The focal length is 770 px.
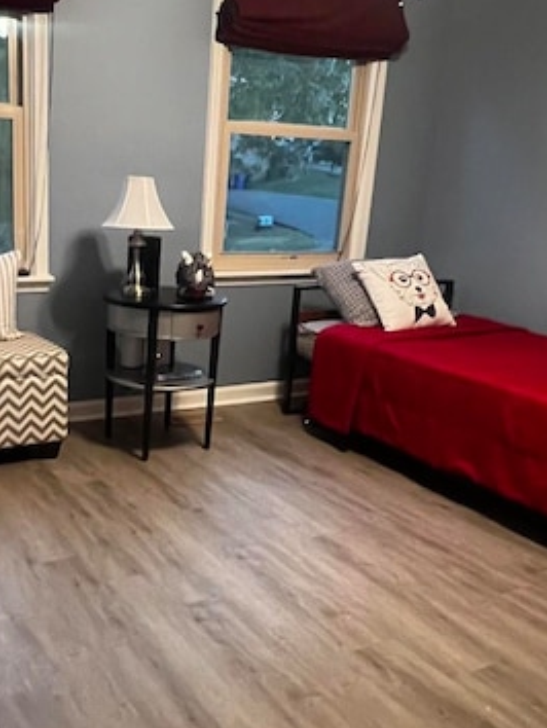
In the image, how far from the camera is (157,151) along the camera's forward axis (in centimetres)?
378

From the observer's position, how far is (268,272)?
4.30m

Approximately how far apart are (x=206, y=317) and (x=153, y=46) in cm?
136

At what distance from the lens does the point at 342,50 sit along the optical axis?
4.21m

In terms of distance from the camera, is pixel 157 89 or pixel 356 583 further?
pixel 157 89

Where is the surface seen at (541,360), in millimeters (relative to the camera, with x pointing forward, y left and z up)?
(3571, -1113, -3)

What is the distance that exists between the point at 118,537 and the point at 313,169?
262cm

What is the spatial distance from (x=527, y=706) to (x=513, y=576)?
28.5 inches

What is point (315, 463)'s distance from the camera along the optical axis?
3599mm

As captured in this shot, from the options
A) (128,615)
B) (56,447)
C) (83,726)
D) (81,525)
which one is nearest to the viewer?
(83,726)

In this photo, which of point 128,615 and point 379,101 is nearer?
point 128,615

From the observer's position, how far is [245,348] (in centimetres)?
431

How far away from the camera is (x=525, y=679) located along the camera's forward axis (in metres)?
2.13

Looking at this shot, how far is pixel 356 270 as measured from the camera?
158 inches

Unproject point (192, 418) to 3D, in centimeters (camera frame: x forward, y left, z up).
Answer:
(408, 46, -30)

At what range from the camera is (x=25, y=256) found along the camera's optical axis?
138 inches

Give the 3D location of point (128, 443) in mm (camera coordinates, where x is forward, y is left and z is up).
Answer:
(3601, 711, -387)

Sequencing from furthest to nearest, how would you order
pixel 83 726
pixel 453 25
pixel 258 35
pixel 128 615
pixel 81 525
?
pixel 453 25
pixel 258 35
pixel 81 525
pixel 128 615
pixel 83 726

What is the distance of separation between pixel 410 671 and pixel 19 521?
1.42 meters

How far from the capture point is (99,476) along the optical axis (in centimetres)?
315

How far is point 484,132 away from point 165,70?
1.83 metres

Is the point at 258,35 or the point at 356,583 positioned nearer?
the point at 356,583

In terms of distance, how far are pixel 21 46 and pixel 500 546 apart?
285 centimetres
